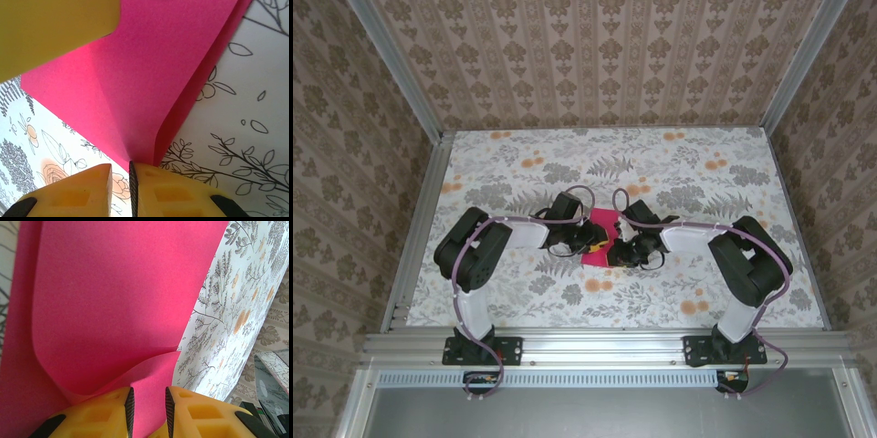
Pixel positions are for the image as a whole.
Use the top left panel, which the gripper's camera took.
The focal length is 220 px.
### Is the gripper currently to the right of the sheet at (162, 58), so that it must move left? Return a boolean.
False

